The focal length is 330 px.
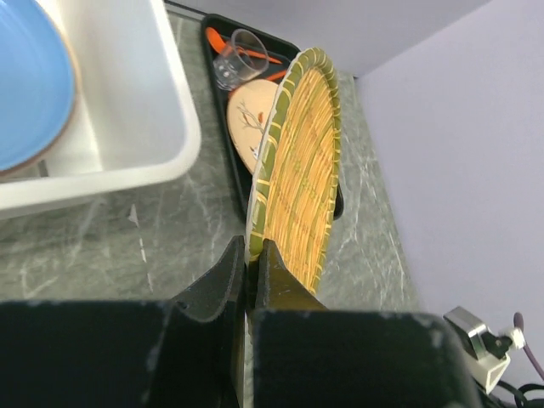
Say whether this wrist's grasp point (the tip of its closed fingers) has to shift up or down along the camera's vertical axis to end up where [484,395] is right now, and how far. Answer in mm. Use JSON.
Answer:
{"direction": "down", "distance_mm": 166}

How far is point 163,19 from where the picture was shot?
25.2 cm

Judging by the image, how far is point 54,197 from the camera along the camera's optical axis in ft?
0.57

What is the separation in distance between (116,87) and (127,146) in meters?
0.05

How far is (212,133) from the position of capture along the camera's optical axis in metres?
0.47

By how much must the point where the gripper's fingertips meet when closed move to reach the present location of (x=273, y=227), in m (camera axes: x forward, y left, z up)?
(0.023, -0.007, 0.007)

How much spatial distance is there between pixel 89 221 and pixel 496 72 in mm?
759

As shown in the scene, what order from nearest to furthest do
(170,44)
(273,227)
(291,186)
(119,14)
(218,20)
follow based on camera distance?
(273,227), (291,186), (170,44), (119,14), (218,20)

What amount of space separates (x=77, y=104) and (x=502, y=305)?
2.727 feet

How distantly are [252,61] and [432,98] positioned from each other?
1.493 ft

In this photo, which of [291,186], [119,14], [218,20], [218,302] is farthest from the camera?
[218,20]

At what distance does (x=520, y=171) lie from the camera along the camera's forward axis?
64.2 centimetres

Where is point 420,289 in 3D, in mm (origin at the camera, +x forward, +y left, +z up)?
(787, -356, -198)

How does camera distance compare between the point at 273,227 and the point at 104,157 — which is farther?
the point at 104,157

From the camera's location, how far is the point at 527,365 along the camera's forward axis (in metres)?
0.68

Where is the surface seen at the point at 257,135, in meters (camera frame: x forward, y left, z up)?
(0.521, 0.021, 0.110)

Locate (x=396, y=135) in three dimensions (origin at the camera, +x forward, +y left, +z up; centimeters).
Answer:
(80.5, -30.5, 17.1)

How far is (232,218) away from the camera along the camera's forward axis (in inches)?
18.20

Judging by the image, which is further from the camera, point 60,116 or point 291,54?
point 291,54

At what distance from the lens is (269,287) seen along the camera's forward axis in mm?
89

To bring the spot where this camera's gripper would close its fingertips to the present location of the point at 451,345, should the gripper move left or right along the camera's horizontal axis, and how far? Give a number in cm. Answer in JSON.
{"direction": "right", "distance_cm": 2.4}

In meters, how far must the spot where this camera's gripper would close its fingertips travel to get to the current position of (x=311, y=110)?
0.10

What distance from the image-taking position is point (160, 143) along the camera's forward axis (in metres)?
0.26

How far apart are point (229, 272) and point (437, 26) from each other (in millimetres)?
804

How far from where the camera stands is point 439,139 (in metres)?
0.74

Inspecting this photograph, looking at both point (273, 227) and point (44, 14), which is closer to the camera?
point (273, 227)

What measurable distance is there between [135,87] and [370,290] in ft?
1.79
